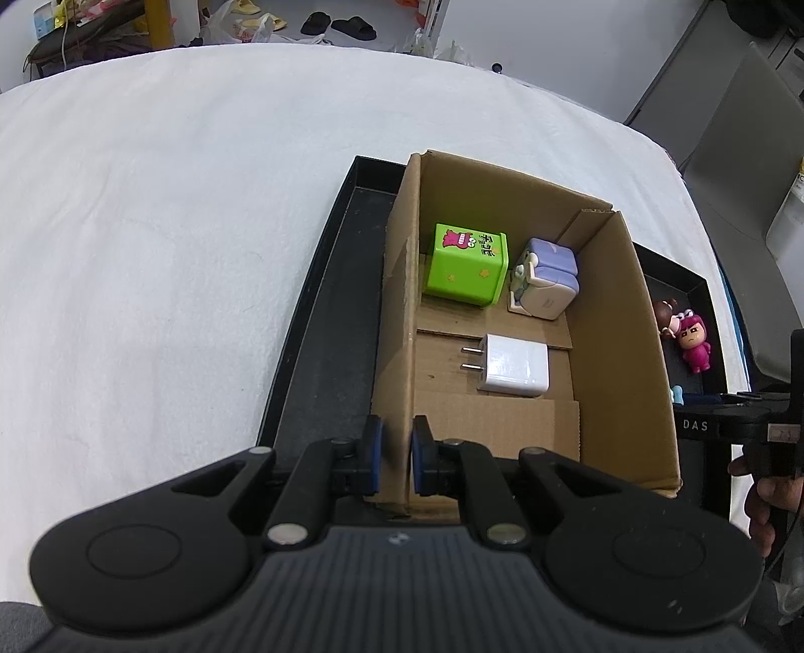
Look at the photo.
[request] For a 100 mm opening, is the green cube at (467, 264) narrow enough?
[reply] Yes.
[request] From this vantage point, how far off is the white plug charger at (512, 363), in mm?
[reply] Depth: 246 mm.
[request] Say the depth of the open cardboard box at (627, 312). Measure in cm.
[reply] Looks like 21 cm.
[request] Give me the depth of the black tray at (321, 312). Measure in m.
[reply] That's 0.26 m.
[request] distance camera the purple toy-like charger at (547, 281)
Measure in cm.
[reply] Around 25 cm.
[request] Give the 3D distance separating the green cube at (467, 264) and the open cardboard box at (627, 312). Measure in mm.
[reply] ~113 mm
